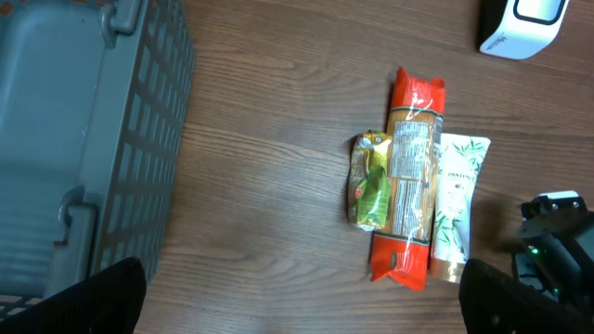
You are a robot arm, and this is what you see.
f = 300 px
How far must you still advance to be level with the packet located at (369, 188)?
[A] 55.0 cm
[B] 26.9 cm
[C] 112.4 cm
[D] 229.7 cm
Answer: B
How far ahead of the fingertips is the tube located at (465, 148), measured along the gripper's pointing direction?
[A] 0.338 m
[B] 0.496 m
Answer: A
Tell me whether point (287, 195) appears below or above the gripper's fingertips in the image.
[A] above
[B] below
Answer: A
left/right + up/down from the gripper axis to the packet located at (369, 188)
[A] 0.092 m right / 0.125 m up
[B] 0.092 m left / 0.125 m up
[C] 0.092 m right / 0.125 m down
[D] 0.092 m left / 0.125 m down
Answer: C
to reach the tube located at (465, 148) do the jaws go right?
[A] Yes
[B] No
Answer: A
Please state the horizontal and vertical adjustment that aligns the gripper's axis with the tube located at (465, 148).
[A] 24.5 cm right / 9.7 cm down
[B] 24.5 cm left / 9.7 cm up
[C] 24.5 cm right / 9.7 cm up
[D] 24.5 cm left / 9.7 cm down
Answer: A
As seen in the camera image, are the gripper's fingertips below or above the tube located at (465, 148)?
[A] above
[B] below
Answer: B
